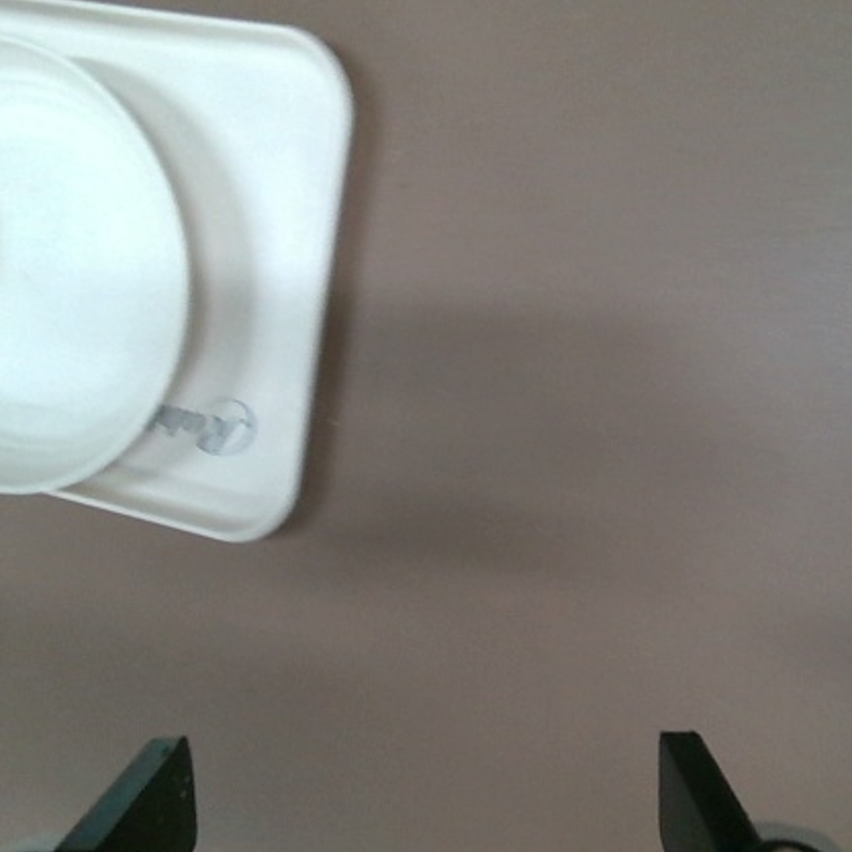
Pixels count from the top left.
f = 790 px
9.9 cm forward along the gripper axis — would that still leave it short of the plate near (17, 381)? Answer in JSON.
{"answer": true}

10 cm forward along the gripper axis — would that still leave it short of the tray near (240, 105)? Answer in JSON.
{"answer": true}

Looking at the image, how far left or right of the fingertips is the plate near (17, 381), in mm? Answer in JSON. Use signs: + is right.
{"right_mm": -212}

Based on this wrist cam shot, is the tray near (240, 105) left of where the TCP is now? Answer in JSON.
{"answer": true}

